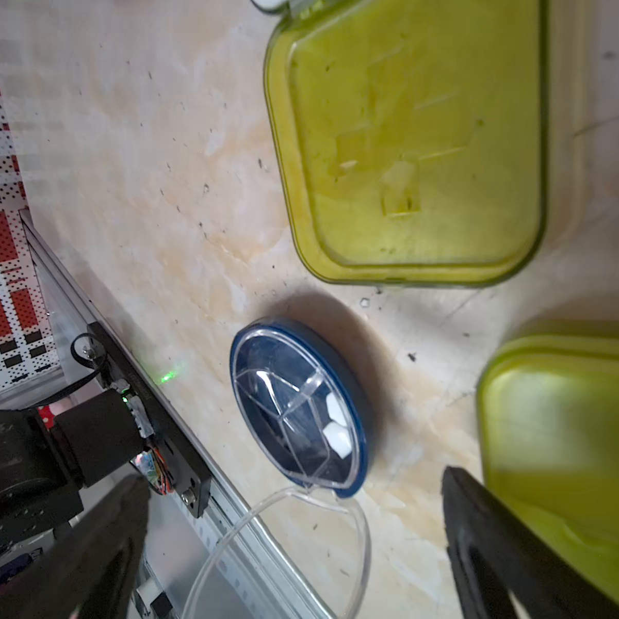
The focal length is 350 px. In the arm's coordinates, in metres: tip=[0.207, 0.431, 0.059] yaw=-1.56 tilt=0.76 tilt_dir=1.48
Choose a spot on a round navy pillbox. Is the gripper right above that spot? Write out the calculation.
Round navy pillbox: at (299, 408)
Spot straight below the gripper: (359, 436)
Gap right in the picture ≈ -0.027 m
Gap up in the picture ≈ -0.005 m (measured parallel to the ground, though from here the point appears above the landing spot)
Picture right, in the arm's axes = (cos(yaw), sin(yaw)) = (cos(-1.56), sin(-1.56)) = (0.011, -1.000)
Picture up, in the arm's axes = (-sin(yaw), cos(yaw)) = (1.000, 0.011)
Move = gap right × picture right + gap up × picture up = -0.027 × (0.011, -1.000) + (-0.005) × (1.000, 0.011) = (-0.005, 0.027) m
Goal = tip + move = (0.207, 0.431) + (-0.005, 0.027) = (0.202, 0.458) m
Distance to move = √((-0.005)² + 0.027²) = 0.027 m
Lined up (within 0.02 m)? 0.027 ≥ 0.02, so no
